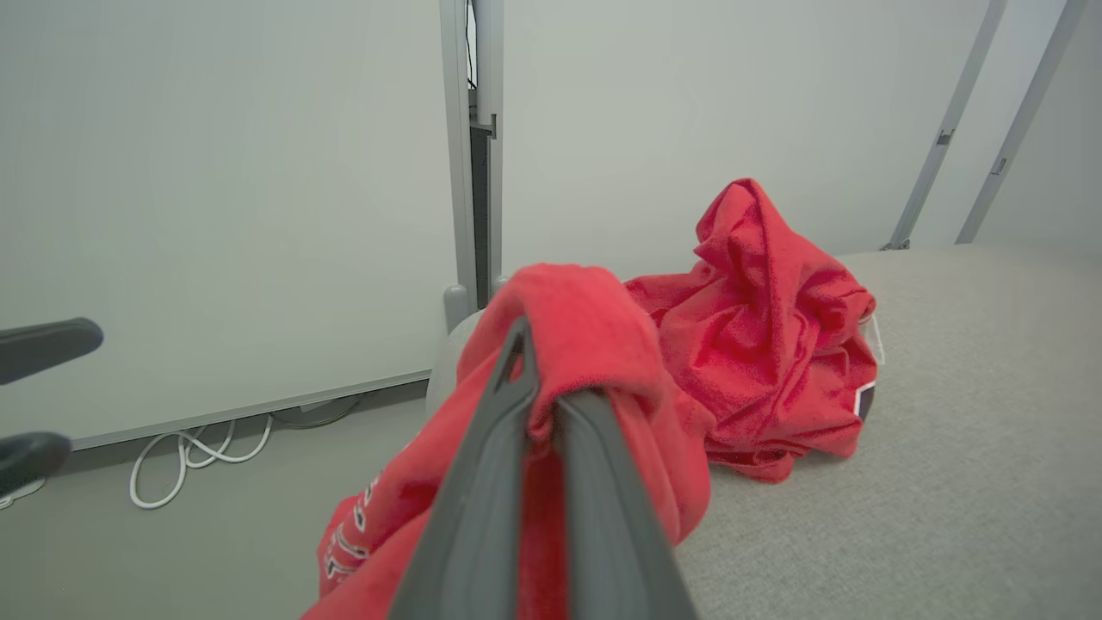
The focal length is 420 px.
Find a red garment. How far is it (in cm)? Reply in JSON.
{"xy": [767, 354], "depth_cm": 21.5}
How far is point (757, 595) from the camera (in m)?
0.184
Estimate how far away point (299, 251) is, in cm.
57.4
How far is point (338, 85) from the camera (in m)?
0.500
